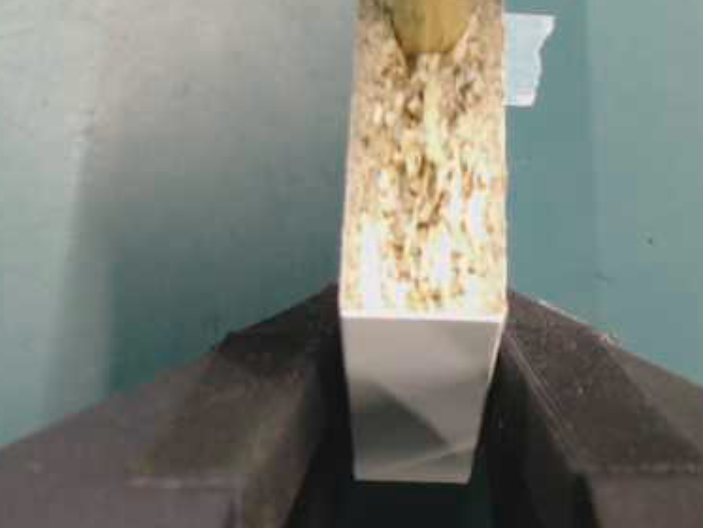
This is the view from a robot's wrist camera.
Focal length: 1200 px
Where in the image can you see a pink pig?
not in this picture
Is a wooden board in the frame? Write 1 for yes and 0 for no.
1
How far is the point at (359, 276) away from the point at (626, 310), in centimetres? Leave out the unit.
5
